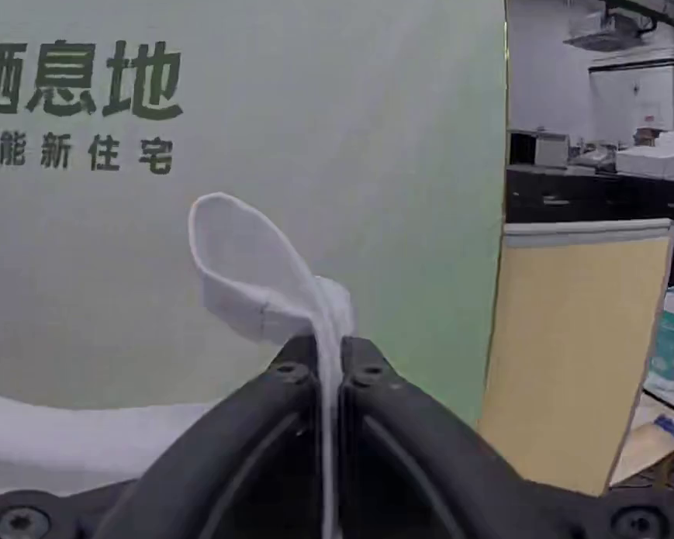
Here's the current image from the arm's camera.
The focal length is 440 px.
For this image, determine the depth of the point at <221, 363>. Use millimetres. 563
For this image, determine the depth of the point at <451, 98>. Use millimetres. 545
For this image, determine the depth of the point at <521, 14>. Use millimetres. 4894
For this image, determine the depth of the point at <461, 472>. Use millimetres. 67
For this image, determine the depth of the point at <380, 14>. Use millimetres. 504
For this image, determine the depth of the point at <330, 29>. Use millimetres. 498
